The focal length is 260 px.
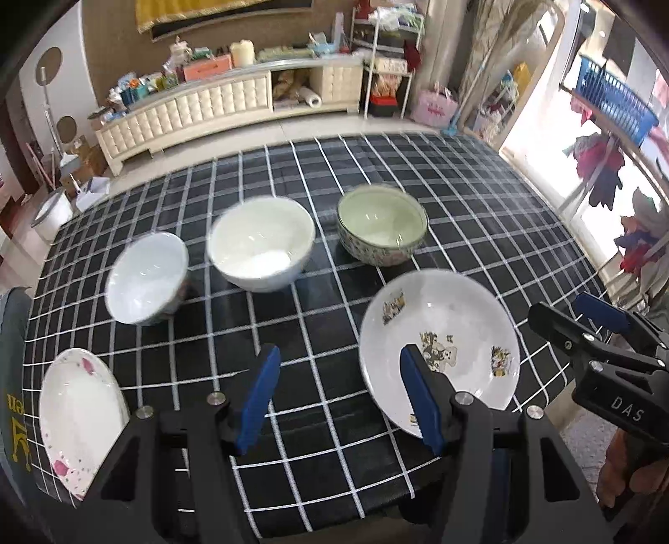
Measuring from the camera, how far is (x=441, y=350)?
246 mm

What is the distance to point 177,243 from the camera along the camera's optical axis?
0.24m

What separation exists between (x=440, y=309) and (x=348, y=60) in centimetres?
163.2

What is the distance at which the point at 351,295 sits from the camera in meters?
0.28

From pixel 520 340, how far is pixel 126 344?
48.9cm

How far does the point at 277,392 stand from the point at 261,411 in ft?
0.50

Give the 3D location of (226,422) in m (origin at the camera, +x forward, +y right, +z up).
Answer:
(0.066, -0.035, -0.045)

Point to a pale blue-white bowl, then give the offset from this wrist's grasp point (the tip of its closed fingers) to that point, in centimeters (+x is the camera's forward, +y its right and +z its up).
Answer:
[146,276], offset (11.6, -23.0, 3.9)

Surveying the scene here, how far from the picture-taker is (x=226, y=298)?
0.27 meters

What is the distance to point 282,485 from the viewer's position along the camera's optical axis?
17.3 cm

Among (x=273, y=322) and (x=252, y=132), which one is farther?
(x=252, y=132)

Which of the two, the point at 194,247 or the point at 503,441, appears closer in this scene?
the point at 503,441

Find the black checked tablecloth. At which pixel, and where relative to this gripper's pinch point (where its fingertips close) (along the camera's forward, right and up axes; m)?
(335, 168), offset (0.277, -0.005, 0.226)

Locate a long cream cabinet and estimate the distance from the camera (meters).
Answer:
(230,105), 1.146 meters

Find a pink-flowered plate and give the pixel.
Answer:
(80,414)

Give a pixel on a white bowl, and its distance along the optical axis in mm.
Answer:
(261, 243), 289 mm

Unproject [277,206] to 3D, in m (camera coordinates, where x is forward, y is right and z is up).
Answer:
(0.279, -0.069, 0.084)

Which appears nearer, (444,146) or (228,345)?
(228,345)

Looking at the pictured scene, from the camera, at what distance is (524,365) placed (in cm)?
24.3

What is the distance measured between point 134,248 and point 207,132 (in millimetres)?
1414

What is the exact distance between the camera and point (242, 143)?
3.993 ft

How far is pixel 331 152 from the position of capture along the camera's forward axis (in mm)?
435

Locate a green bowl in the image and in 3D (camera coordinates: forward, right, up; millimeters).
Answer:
(381, 228), at (325, 55, 67)
